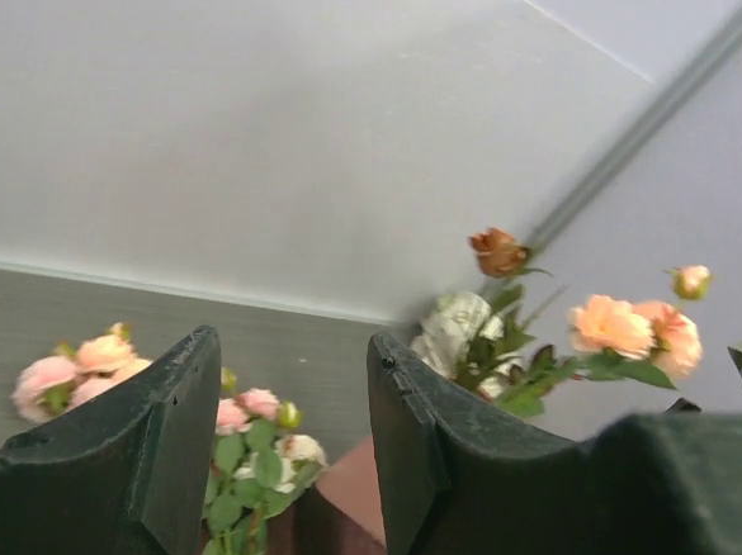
> What is the length of the flower at 608,327 at its widest or tallest, whichever is longer?
[A] 68 mm
[B] 249 mm
[C] 130 mm
[D] 36 mm
[A] 68 mm
